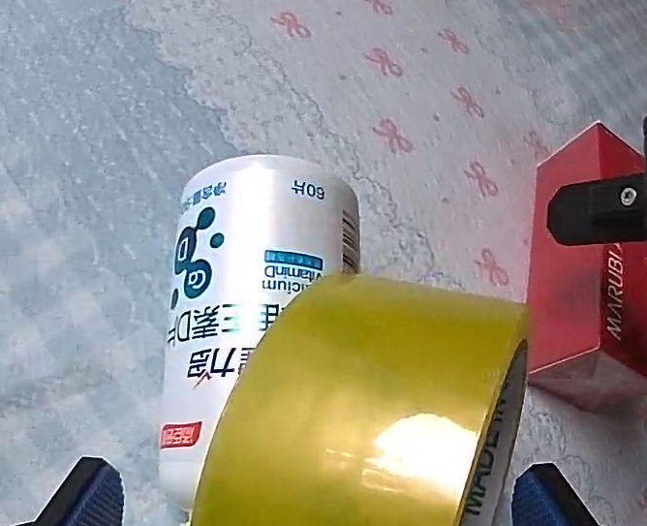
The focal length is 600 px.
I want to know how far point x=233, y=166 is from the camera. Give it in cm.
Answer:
15 cm or so.
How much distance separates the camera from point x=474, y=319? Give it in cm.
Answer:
The camera is 10 cm from point x=474, y=319.
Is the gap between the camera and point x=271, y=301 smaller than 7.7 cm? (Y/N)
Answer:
N
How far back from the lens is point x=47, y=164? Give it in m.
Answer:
I'd say 0.17 m.
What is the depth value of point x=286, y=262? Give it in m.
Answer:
It's roughly 0.13 m from the lens.
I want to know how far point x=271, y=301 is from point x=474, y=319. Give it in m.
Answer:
That's roughly 0.05 m.
